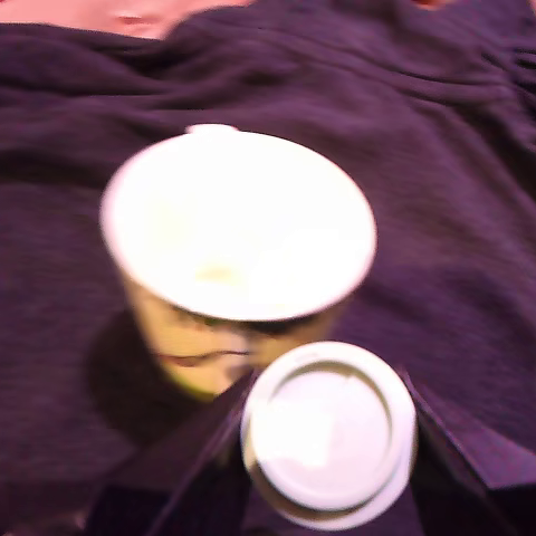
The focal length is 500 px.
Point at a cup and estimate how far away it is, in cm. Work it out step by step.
Location: (328, 423)
Edge pixels: (241, 436), (415, 436)
Apparent size = 415 - 241 = 174 px
Real size ≈ 3.4 cm
Distance from the camera = focal length × real size / apparent size = 500 × 3.4 / 174 = 9.8 cm
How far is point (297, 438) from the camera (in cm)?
9.8
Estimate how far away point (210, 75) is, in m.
0.29
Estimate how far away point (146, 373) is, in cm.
20.5
